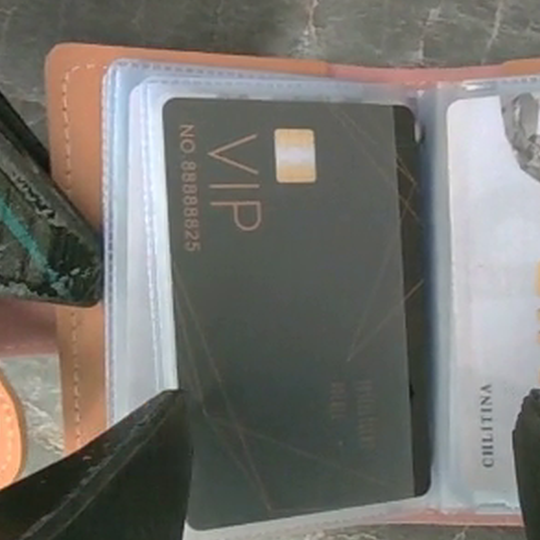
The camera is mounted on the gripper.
The dark grey credit card — real length (mm)? A rough figure will do.
=> 84 millimeters
What's the dark grey credit card's width (mm)? A rough figure will do.
=> 53 millimeters
What's the depth of the dark grey credit card in this frame (mm)? A rough figure will do.
=> 162 millimeters
